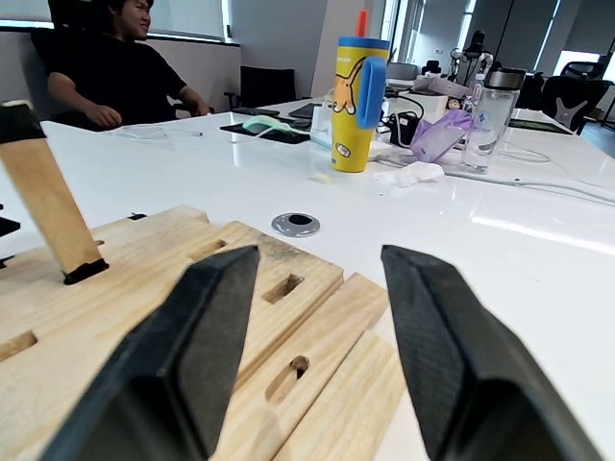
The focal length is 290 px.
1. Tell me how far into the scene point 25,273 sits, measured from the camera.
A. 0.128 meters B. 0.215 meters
B
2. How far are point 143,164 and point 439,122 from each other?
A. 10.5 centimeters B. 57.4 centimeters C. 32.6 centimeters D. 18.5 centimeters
B
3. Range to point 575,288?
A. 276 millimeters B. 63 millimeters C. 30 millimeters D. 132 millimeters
A
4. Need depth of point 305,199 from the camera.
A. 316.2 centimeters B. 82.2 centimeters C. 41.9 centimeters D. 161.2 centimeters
C
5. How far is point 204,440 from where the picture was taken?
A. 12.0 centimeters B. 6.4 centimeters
B
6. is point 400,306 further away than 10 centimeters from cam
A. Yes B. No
B
